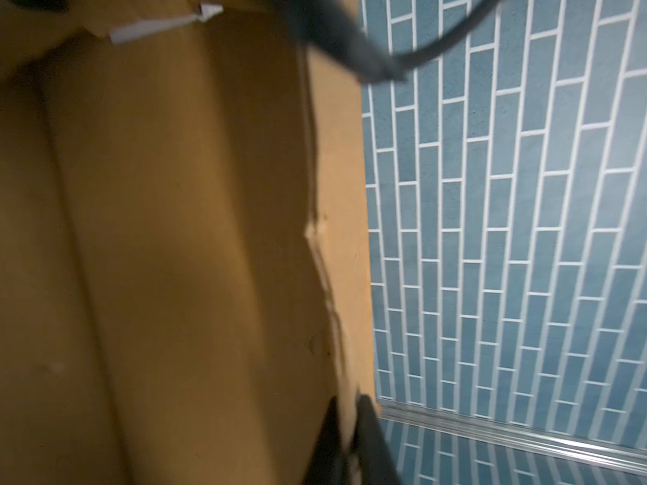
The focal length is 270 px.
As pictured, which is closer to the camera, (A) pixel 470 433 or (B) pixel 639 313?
(B) pixel 639 313

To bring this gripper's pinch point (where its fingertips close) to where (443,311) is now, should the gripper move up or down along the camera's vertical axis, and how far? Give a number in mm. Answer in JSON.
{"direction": "down", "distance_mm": 94}

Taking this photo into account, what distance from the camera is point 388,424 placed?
0.72 meters

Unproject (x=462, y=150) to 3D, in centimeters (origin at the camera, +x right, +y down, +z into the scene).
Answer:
(25.2, -15.4, 47.7)

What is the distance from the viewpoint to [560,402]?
1.825ft

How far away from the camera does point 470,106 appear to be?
0.45 metres

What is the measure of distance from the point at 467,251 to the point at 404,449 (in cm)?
49.6

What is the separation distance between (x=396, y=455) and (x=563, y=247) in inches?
22.81

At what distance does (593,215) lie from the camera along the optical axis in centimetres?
42.5

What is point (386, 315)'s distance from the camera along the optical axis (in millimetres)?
662

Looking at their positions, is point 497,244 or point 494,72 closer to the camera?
point 494,72

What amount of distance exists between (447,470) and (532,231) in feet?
1.78

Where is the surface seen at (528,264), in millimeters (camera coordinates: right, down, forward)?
(395, 39, 491)

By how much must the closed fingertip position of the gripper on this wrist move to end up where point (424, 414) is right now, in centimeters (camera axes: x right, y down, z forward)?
(26.8, 38.3, 61.4)

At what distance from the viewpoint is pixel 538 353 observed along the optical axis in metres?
0.54

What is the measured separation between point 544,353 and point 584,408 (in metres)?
0.16

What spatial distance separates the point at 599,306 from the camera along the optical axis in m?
0.47

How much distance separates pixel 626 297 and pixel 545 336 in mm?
149

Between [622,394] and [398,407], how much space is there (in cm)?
49.2

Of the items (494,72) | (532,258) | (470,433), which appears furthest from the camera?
(470,433)

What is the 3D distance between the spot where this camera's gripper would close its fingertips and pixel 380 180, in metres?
0.51

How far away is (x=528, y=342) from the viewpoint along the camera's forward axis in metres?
0.54

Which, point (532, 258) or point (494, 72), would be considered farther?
point (532, 258)

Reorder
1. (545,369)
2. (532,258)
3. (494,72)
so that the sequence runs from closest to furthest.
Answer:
(494,72)
(532,258)
(545,369)

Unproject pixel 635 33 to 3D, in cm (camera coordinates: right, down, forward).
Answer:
(42.2, -26.7, 34.5)

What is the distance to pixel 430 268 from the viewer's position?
1.887 ft

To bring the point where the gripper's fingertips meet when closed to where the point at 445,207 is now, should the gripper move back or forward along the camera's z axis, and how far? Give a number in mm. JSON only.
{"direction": "forward", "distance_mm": 429}
